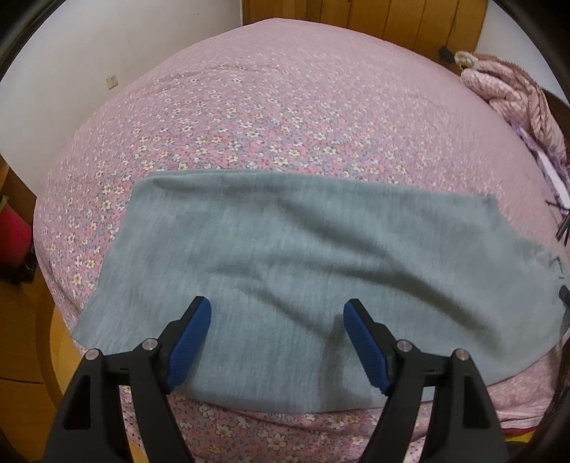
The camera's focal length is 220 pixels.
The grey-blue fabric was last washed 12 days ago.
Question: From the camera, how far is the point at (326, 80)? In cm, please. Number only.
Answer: 26.3

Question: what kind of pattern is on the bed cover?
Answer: It has a small, busy floral-looking print.

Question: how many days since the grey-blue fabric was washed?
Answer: It was last washed 12 days ago.

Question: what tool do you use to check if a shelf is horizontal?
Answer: a spirit level

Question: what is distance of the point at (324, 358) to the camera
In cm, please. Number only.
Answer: 10.9

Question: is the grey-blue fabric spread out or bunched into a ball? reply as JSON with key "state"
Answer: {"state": "spread out"}

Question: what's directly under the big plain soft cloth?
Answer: the pink patterned bedspread

